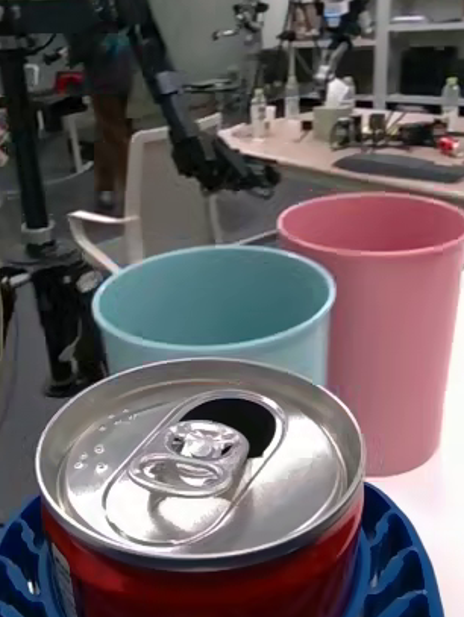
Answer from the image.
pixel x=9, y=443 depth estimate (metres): 2.00
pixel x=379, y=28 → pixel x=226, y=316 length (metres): 7.48
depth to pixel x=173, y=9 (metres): 7.10
